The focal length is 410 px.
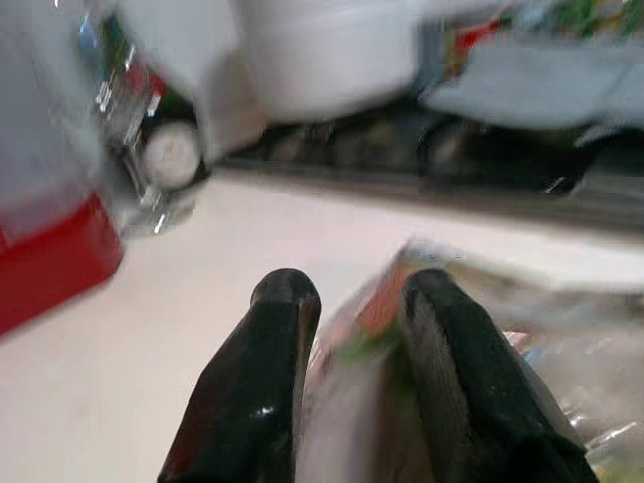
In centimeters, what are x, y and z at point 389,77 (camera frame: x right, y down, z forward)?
(6.6, -16.0, 39.9)

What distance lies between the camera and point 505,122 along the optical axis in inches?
11.39

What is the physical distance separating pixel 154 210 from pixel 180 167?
0.197 feet

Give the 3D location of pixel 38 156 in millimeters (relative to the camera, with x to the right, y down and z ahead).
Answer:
(-175, -52, 250)

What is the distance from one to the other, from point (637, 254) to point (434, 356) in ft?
0.585

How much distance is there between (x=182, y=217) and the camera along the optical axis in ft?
1.192

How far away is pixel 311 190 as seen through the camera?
36.3cm

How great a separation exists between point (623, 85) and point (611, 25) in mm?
383

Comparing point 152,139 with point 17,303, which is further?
point 152,139

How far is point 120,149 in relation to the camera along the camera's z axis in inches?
13.65

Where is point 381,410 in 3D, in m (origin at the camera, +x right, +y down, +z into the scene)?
(0.013, 0.038, 0.091)

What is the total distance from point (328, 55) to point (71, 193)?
241 millimetres

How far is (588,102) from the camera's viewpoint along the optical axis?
0.865 feet

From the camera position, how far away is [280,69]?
38.7 centimetres

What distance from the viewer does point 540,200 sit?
232 mm

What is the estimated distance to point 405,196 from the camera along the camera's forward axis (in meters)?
0.294

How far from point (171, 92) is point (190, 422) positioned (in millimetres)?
402

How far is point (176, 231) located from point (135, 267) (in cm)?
5.0

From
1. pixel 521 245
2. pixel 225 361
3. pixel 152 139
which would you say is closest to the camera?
pixel 225 361

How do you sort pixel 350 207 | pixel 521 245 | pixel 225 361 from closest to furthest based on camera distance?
pixel 225 361 → pixel 521 245 → pixel 350 207

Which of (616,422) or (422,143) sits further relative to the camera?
(422,143)

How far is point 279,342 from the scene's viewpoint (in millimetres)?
66
